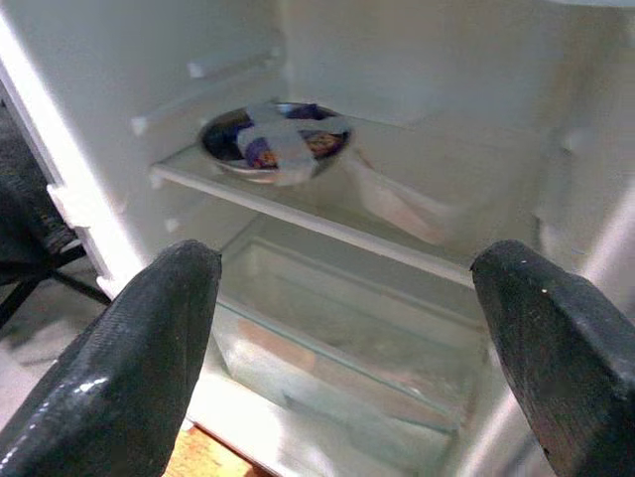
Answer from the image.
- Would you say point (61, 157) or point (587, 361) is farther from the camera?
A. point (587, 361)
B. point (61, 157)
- B
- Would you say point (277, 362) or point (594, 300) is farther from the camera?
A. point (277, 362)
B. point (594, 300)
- A
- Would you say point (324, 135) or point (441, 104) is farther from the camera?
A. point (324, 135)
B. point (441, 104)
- B
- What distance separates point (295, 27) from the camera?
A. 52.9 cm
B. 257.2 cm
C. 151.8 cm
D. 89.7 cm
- A
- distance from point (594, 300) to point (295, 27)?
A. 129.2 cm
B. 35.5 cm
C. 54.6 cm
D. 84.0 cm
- C
